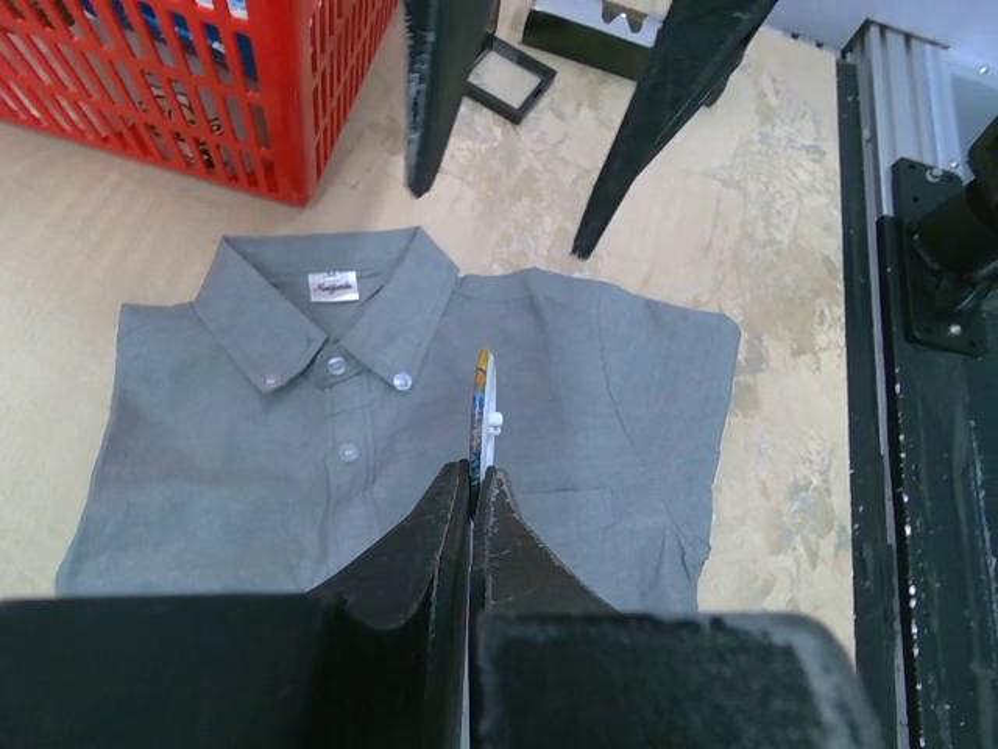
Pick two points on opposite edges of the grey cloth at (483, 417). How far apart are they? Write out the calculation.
True size ≈ 39.3 cm
Edges: (111, 408), (722, 424)
Apparent size = √((722 − 111)² + (424 − 408)²) = 611 px
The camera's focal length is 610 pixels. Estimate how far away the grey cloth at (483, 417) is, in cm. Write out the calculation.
Depth = focal length × true size ÷ apparent size = 610 × 39.3 ÷ 611 = 39.2 cm
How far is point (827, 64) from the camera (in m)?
0.633
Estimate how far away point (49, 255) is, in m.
0.392
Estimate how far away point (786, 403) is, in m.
0.463
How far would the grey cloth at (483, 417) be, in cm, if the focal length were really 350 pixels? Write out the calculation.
Depth = focal length × true size ÷ apparent size = 350 × 39.3 ÷ 611 = 22.5 cm
